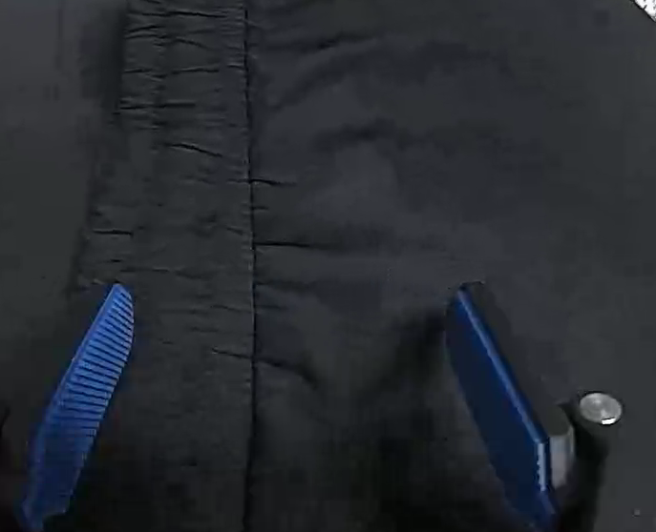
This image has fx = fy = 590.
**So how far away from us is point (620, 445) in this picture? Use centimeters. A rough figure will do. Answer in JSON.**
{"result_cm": 8}

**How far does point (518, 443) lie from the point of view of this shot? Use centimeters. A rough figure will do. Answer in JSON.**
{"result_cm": 8}

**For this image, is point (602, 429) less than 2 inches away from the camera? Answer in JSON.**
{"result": false}

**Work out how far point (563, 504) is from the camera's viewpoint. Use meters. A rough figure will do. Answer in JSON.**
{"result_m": 0.07}

